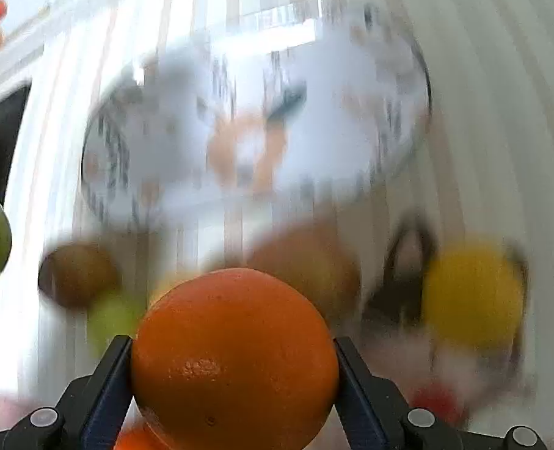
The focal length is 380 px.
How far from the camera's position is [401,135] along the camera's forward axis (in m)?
0.215

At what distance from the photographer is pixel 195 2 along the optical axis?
33.4 centimetres

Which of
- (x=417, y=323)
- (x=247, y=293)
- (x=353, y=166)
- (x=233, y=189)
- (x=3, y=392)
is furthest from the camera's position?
(x=3, y=392)

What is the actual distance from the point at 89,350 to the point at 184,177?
16.2 centimetres

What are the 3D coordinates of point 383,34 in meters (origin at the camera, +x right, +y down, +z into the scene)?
(0.077, -0.132, 0.232)

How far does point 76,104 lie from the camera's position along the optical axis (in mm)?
354

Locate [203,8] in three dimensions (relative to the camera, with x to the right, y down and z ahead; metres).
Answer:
(-0.067, -0.217, 0.327)

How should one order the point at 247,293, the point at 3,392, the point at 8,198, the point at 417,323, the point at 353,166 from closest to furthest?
the point at 247,293, the point at 417,323, the point at 353,166, the point at 3,392, the point at 8,198

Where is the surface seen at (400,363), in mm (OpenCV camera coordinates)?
(74, 79, 203)

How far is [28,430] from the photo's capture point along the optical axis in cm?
5.7

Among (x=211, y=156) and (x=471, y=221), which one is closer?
(x=471, y=221)

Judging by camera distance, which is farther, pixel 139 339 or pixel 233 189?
pixel 233 189

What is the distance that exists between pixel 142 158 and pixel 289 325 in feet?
0.795

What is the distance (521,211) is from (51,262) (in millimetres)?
319

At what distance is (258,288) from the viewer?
0.095 meters

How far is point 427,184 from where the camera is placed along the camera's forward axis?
0.223 meters

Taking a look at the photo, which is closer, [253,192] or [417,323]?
[417,323]

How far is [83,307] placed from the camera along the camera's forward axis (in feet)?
0.779

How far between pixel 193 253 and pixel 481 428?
0.225 meters

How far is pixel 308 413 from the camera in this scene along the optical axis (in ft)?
0.280

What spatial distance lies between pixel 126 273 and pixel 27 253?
0.474ft

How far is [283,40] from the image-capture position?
0.267 meters

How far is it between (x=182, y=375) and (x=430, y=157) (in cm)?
20.4
